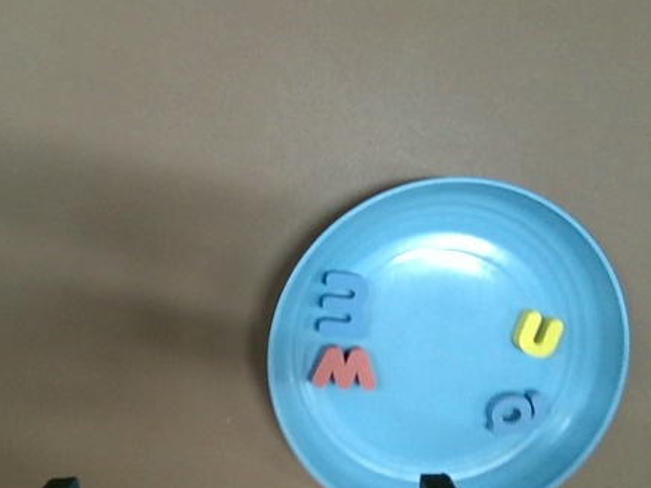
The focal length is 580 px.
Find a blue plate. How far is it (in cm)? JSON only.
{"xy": [451, 347], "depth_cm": 32.5}
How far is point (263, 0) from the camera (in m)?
0.29
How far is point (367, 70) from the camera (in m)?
0.30
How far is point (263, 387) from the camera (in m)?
0.33
